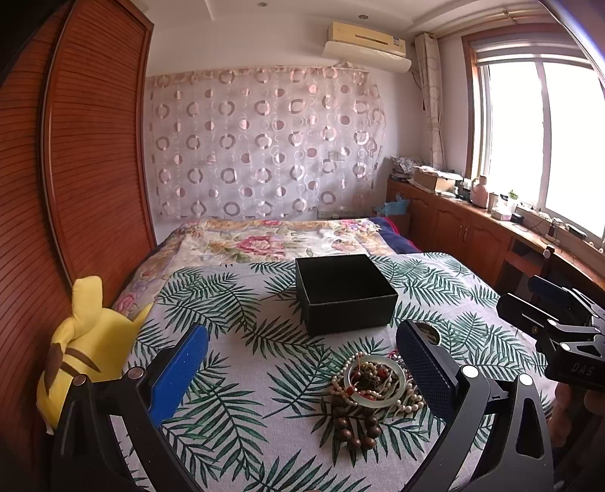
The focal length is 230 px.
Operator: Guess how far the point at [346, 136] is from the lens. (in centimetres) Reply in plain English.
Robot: From where the picture was taken, the point at [346, 136] is about 199 cm away.
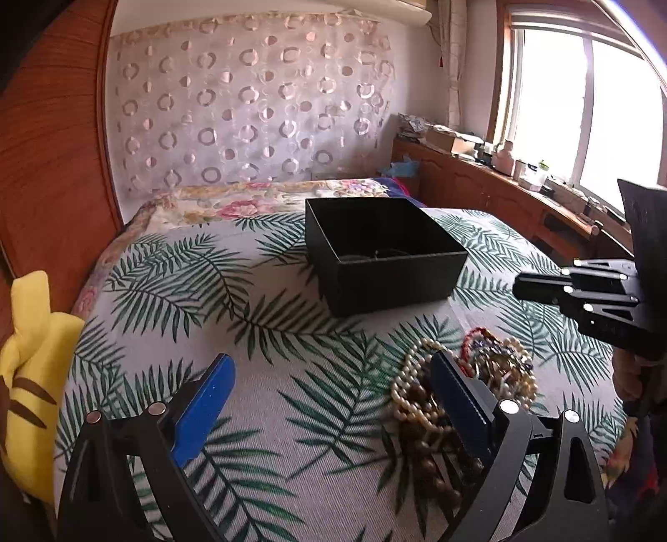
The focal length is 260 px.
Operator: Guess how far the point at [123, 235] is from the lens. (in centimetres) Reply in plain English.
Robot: From where the picture was taken, the point at [123, 235] is about 78 cm away.
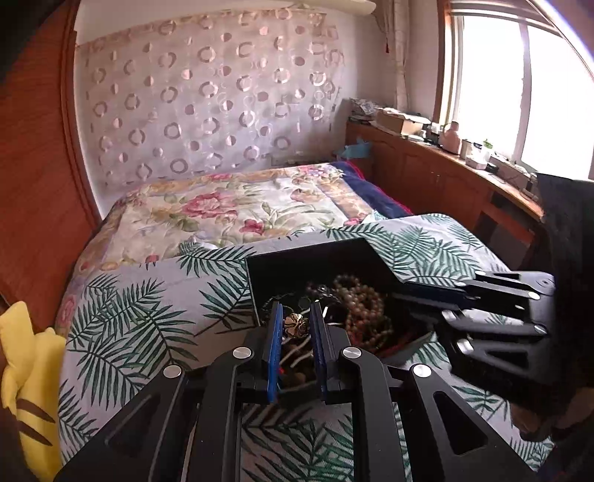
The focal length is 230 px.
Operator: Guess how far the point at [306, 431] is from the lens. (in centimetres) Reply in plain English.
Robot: From where the picture was taken, the point at [306, 431] is about 14 cm away.
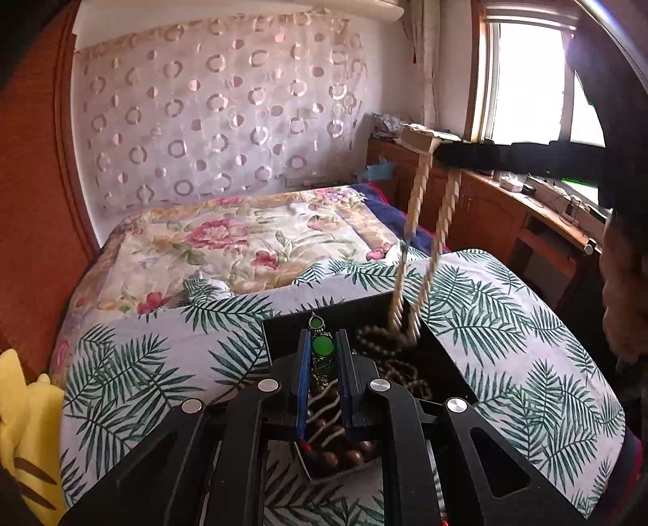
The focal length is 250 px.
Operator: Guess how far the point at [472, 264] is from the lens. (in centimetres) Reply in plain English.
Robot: From where the picture was taken, the point at [472, 264] is about 37 cm away.
